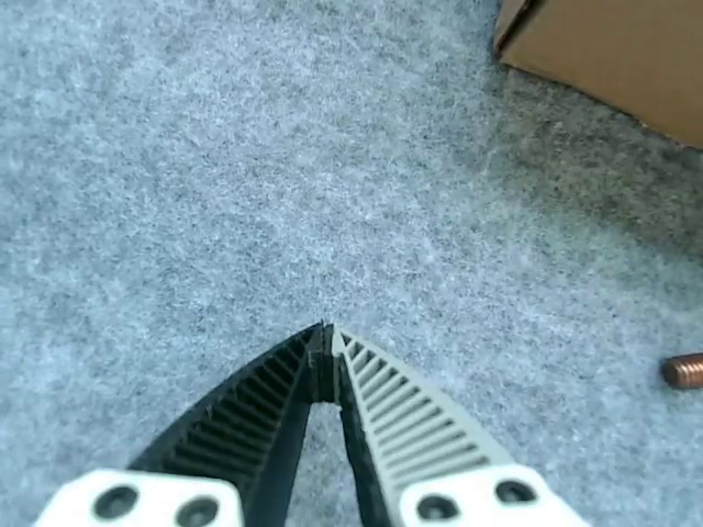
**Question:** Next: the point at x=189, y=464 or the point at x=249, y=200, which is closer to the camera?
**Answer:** the point at x=189, y=464

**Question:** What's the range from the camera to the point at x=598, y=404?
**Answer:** 14.2 centimetres

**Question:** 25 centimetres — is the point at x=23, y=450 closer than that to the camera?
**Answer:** yes

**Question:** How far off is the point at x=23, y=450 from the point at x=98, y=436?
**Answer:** 1.8 centimetres

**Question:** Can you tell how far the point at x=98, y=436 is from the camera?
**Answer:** 12.5 centimetres

